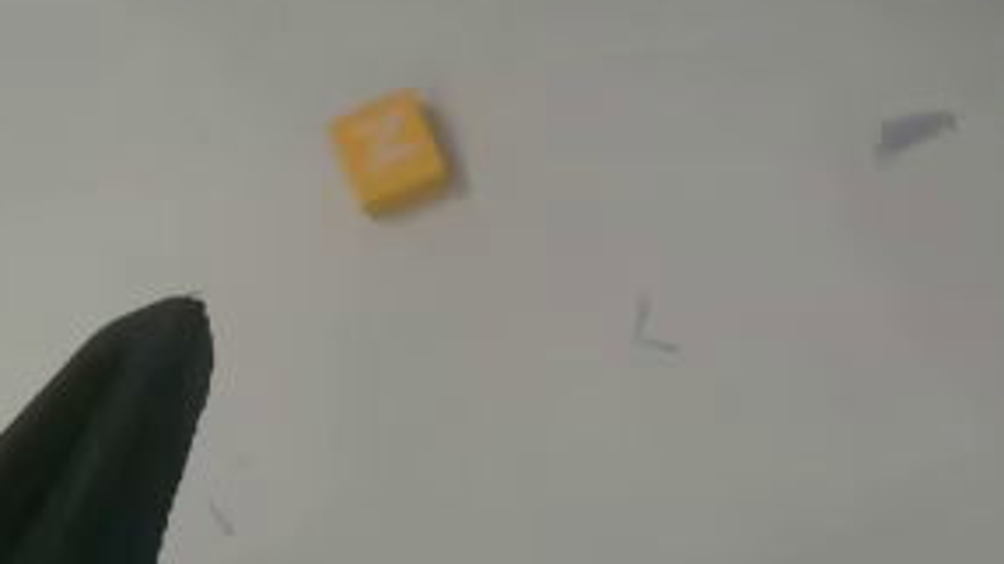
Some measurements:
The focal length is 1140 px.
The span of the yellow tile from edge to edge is 0.028 m.
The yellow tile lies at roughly 0.352 m from the camera.
